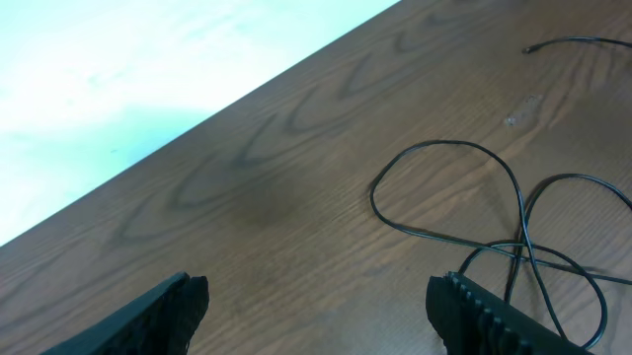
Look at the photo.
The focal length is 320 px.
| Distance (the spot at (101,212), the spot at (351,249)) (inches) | 14.3 |
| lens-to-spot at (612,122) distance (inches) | 18.2 |
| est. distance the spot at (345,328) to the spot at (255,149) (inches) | 11.0 |
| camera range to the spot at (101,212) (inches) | 18.2 |
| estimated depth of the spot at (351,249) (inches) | 16.2 |
